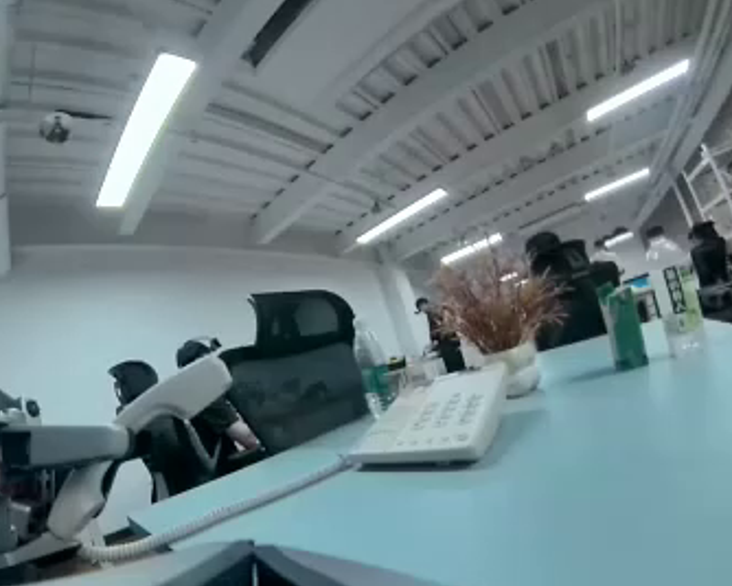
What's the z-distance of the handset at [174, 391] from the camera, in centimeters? About 20.6 centimeters from the camera.
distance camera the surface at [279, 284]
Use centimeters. It's roughly 371.6 centimeters from the lens.
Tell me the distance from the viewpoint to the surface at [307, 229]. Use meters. Estimated at 4.346 meters.
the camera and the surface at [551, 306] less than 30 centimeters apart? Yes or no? No
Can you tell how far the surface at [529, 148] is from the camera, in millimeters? About 3809 millimeters.
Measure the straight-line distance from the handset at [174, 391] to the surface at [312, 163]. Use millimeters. Straight line: 3431 millimeters.
